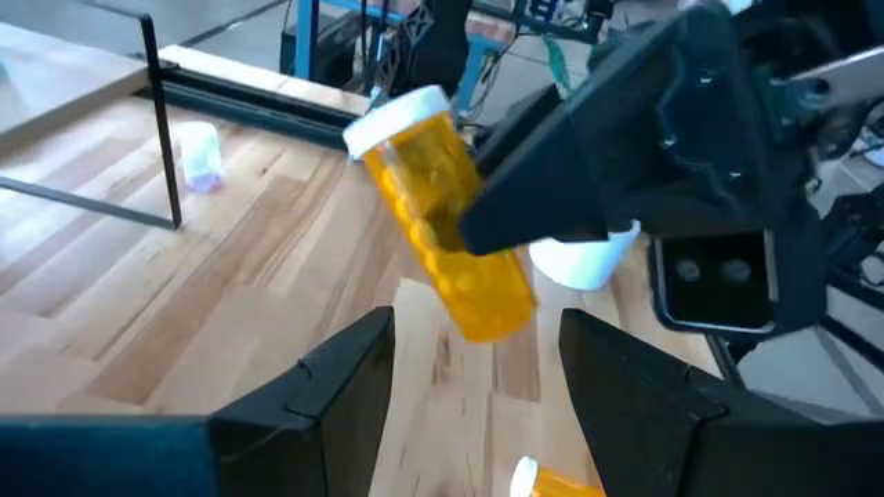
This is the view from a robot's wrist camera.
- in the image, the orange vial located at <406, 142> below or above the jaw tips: above
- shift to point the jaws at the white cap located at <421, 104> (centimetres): left: 1.6, up: 5.2
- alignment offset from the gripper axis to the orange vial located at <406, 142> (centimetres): left: 2.0, up: 4.2
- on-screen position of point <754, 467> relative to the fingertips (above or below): below
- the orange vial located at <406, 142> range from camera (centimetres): 11.7
